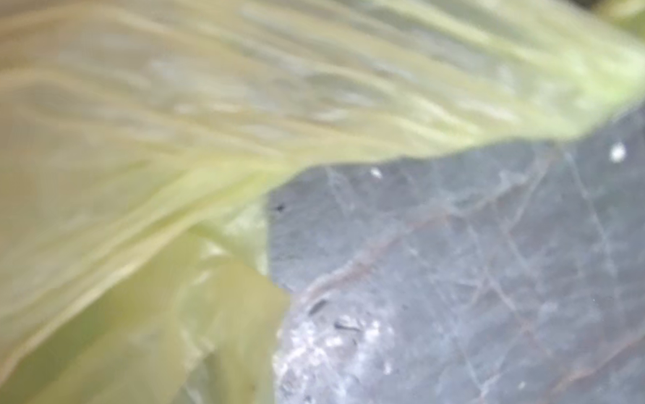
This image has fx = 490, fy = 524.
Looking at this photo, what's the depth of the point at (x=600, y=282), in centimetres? 12.7
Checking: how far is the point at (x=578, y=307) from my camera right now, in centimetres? 12.6
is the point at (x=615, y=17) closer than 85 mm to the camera No.
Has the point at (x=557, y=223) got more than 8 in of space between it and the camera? No.
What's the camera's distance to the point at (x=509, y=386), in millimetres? 121
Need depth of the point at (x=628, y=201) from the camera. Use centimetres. 12.6
